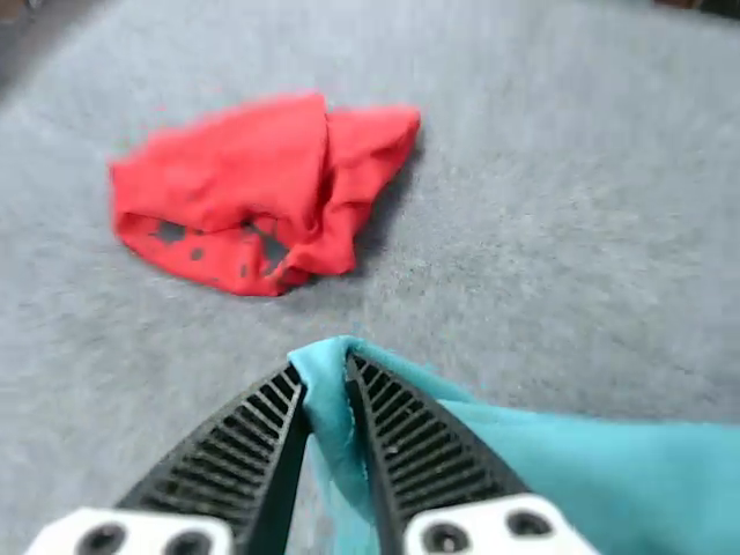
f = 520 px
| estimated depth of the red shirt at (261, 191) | 0.327m. |
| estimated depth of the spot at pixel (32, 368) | 0.346m. |
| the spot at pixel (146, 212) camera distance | 0.355m. |
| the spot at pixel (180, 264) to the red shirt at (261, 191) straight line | 0.077m. |
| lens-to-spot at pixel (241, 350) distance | 0.336m. |
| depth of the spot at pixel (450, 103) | 0.402m. |
